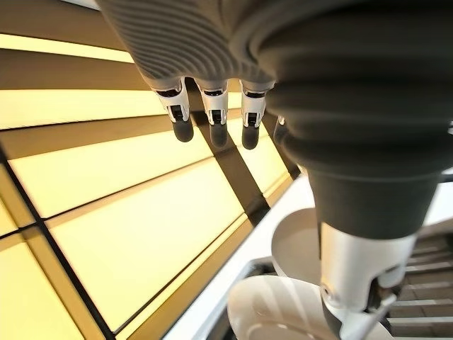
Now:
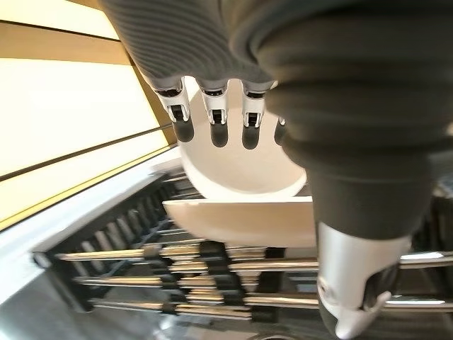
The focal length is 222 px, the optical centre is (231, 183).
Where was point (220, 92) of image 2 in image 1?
on the gripper
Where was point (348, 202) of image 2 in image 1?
on the gripper
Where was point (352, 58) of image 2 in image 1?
on the gripper
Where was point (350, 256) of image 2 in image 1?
on the gripper
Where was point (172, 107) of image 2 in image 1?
on the gripper
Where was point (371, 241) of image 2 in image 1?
on the gripper
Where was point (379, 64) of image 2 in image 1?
on the gripper
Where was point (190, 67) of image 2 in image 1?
on the gripper
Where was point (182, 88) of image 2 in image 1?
on the gripper
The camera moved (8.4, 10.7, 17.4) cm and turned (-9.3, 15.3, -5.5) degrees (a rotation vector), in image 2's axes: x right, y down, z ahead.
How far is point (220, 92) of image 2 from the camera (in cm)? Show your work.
In image 1: it moves with the camera, so can't triangulate
Depth by eye: about 14.7 cm
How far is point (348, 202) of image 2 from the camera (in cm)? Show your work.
In image 1: it moves with the camera, so can't triangulate
Depth by eye: about 5.8 cm
